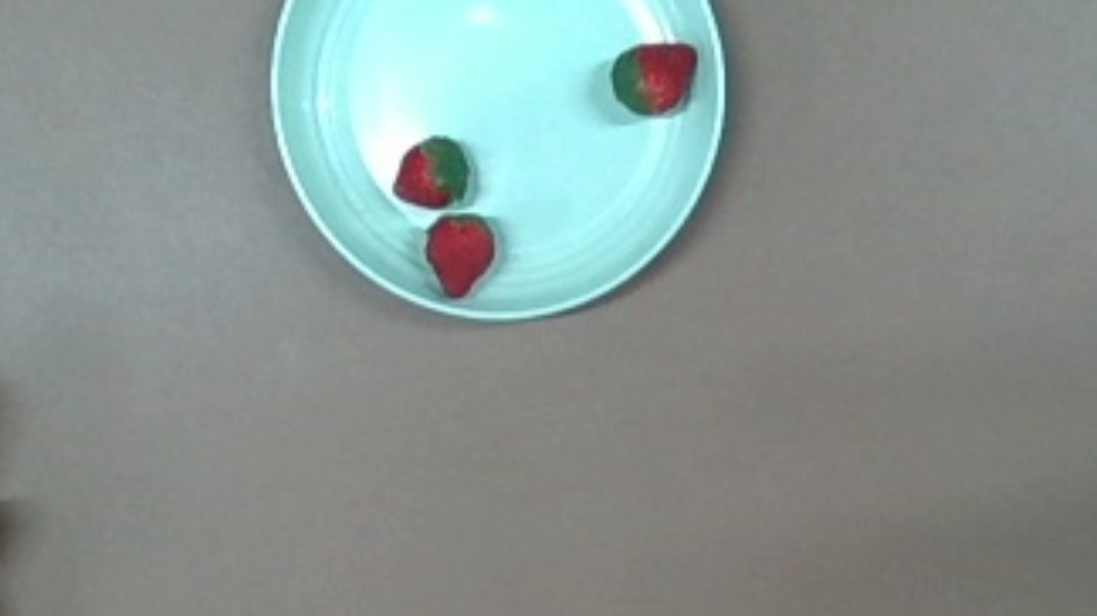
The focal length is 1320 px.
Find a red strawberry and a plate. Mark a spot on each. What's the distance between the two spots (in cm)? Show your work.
Red strawberry: pixel (651, 76), depth ≈ 56.4 cm
Plate: pixel (465, 8), depth ≈ 58.6 cm
Offset in the image plane ≈ 9.0 cm
Depth offset = 58.6 - 56.4 = 2.2 cm
Distance = sqrt(offset in the image plane^2 + depth offset^2) = sqrt(9.0^2 + 2.2^2) = 9.3 cm
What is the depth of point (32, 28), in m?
0.589
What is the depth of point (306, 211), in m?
0.604
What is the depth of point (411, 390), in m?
0.617
